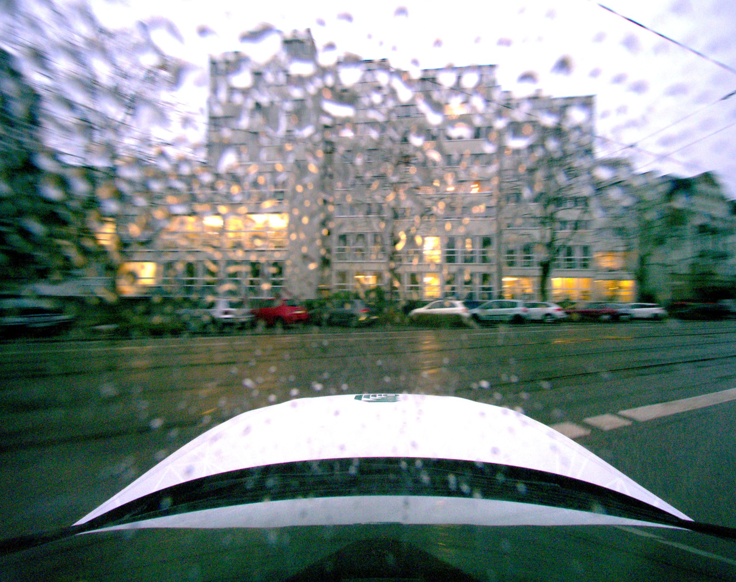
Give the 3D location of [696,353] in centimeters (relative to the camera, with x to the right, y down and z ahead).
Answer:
(901, 176, 769)

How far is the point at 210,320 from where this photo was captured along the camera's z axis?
1212cm

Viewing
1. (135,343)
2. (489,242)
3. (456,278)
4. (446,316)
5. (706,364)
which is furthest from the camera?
(456,278)

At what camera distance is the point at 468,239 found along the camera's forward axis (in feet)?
100

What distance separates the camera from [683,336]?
1137cm

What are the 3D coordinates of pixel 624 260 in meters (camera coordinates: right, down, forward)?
(32.17, -3.65, 35.23)

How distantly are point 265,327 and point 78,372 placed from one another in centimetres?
822

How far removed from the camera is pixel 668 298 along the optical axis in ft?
121

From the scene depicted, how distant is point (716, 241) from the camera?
1599 inches

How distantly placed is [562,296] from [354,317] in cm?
2941

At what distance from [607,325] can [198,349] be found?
20.8m

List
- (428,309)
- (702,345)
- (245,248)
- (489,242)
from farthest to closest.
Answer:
(489,242)
(245,248)
(428,309)
(702,345)

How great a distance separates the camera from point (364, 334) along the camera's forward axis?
36.0 feet

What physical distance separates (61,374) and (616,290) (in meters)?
44.5

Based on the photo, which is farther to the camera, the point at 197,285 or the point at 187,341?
the point at 197,285

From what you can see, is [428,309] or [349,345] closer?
[349,345]

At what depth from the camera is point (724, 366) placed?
6.20 m

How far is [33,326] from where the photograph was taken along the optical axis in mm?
9425

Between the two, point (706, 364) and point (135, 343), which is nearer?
point (706, 364)

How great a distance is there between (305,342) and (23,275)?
16.3 meters

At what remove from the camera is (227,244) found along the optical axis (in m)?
22.1

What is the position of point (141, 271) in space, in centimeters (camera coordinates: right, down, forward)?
(-2092, -157, 2490)

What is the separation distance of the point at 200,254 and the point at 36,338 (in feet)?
44.2
